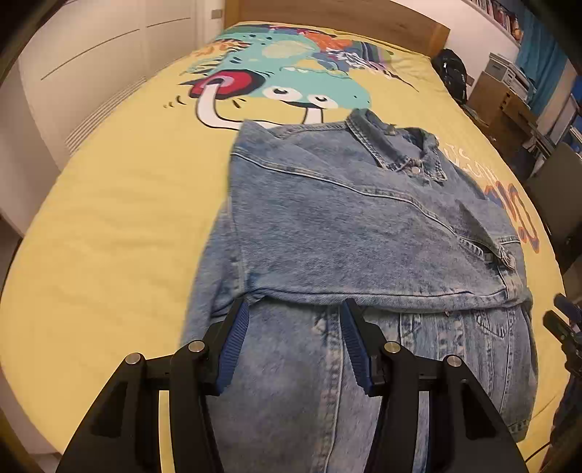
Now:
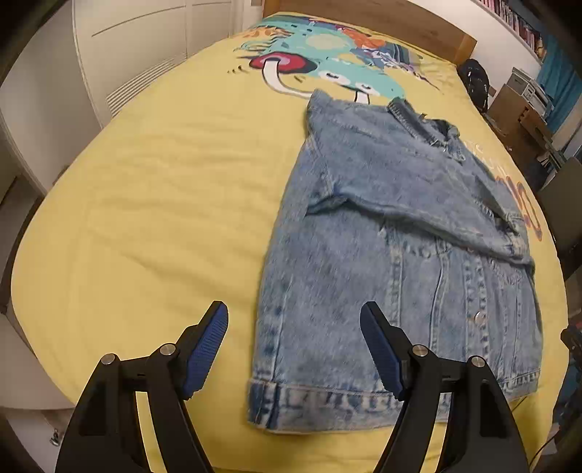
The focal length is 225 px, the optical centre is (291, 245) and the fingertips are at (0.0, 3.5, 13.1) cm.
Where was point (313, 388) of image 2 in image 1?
out of view
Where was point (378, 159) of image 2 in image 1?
[317, 217]
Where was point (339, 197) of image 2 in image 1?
[253, 294]
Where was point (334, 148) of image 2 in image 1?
[254, 213]
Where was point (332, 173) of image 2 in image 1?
[248, 255]
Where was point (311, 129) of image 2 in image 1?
[230, 185]
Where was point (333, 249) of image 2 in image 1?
[248, 363]
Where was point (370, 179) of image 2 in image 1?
[303, 253]
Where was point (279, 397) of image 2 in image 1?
out of view
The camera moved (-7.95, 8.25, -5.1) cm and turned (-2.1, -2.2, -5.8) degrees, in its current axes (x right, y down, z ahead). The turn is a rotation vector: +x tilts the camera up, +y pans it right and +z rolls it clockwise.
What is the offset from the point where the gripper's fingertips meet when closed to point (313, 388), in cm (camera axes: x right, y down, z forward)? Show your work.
In image 1: out of view, so can't triangulate
Estimated depth ≈ 15.8 cm
Right of the camera ≈ 1.8 cm
Down from the camera ≈ 11.9 cm
Offset = (right, down, depth) − fingertips = (1.8, 11.9, 15.8) − (0.0, 3.5, 13.1) = (1.8, 8.4, 2.7) cm
If I closed now, would that point be between the fingertips? no
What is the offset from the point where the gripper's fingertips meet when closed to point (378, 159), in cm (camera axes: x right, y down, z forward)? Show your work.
In image 1: (317, 217)
Lens distortion: too large to triangulate
Estimated depth ≈ 27.1 cm
Right of the camera ≈ 11.8 cm
Down from the camera ≈ -11.6 cm
Offset = (right, down, depth) − fingertips = (11.8, -11.6, 27.1) − (0.0, 3.5, 13.1) = (11.8, -15.1, 14.0) cm
If I closed now, would that point be between the fingertips? no
